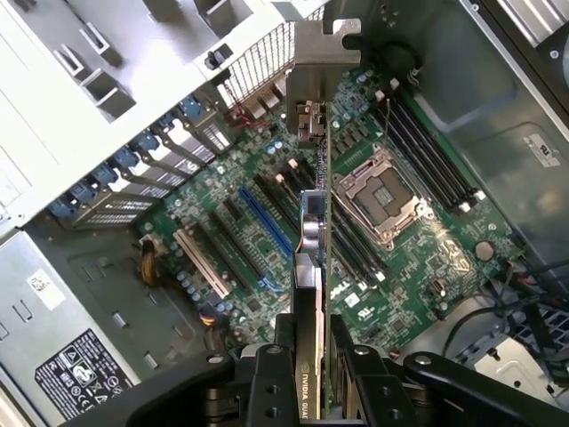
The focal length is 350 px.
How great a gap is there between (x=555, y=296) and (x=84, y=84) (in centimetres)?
54.3

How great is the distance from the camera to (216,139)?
0.324 metres

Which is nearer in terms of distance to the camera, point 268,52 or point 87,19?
point 268,52

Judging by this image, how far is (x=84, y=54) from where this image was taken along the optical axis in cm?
39.2

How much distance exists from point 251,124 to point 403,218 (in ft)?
0.623

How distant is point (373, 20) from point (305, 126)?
195 millimetres

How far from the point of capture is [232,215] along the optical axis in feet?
1.211

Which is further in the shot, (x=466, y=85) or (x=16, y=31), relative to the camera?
(x=16, y=31)

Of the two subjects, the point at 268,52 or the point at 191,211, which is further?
the point at 191,211

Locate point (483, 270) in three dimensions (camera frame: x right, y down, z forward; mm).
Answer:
(215, 58, 378)

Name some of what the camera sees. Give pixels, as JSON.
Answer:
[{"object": "gpu", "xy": [311, 235]}]

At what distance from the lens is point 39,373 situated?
233 mm

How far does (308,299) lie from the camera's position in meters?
0.162

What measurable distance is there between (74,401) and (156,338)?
6.8cm

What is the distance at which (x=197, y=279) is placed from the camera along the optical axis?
1.235ft

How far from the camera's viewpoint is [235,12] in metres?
0.392

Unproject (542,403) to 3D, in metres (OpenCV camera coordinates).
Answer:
(0.065, 0.047, 0.088)

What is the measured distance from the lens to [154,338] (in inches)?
11.15
